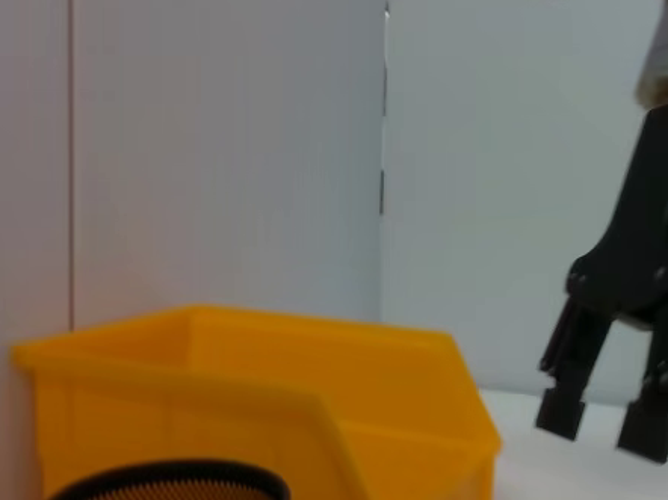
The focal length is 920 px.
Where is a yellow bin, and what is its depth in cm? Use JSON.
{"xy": [371, 417], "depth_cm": 54.1}
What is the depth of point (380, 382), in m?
0.54
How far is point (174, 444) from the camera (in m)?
0.44
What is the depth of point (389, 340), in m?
0.54
